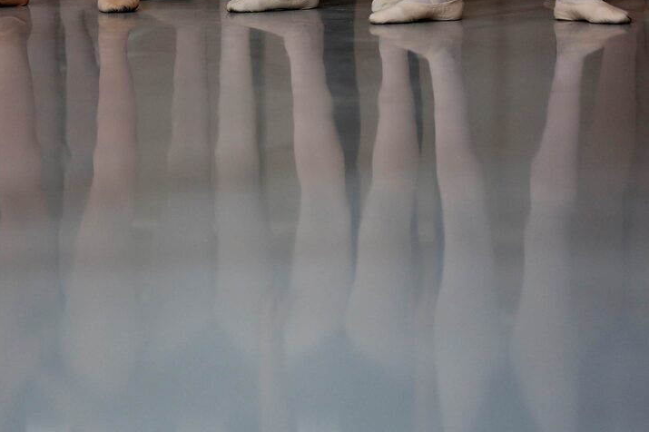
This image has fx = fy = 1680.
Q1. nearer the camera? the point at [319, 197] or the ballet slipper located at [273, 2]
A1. The point at [319, 197].

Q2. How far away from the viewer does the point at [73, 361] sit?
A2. About 194.2 cm.

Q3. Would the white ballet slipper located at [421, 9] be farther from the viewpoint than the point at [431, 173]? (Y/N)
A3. Y.

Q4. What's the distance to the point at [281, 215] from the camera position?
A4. About 221.6 cm.

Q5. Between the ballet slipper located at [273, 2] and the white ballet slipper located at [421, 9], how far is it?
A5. About 39.9 cm.

